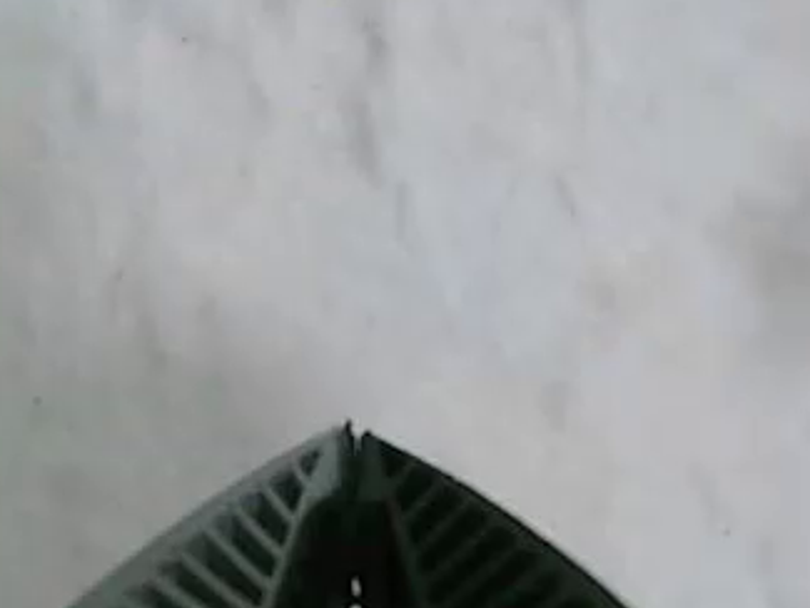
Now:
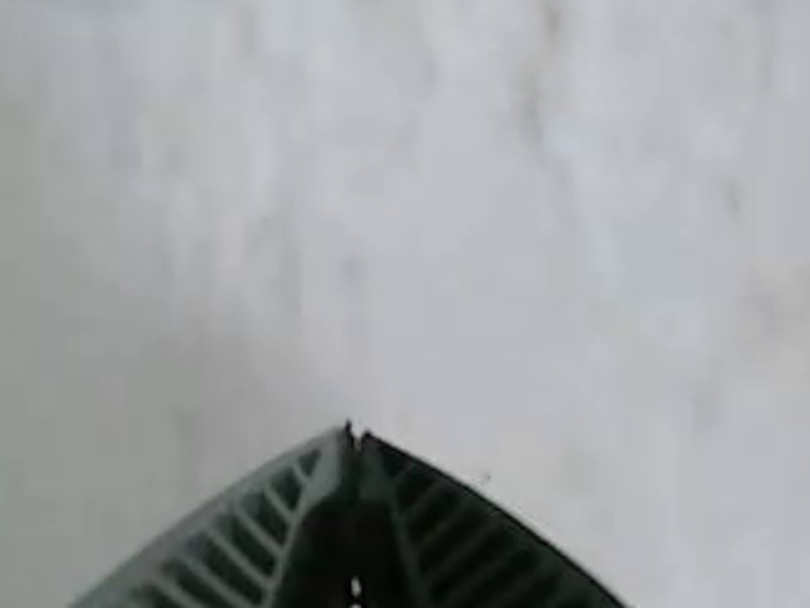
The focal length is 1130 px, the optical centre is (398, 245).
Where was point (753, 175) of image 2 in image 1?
[581, 162]
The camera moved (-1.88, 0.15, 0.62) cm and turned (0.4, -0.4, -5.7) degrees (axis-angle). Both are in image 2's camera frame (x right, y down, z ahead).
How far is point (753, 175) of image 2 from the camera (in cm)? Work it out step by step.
Match in image 1: (581, 162)
Lens distortion: small
Without the rotation = (581, 162) rotated by (-0.4, 0.4, 5.7) degrees = (596, 189)
Shift in x = 596 - 753 = -157 px
Pixels from centre = 596 - 398 = 198 px
Depth = (focal length * move right - pixels from centre * move ahead) / shift = (1130 * (-1.88) - 198 * 0.62) / (-157) = (-2124.4 - 122.76) / (-157) = -2247.16 / (-157) = 14.3 cm
